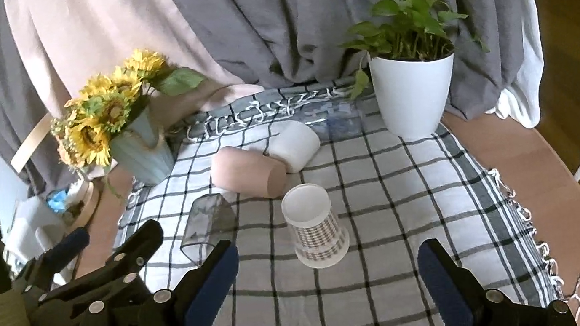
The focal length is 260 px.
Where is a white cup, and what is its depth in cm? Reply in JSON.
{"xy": [294, 146], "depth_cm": 39.1}
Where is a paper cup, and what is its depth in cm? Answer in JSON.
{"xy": [320, 237], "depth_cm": 26.5}
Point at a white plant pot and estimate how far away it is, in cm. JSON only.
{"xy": [411, 91], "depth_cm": 34.8}
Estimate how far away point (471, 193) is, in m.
0.328
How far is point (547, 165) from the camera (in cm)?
33.0
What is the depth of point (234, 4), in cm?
37.6
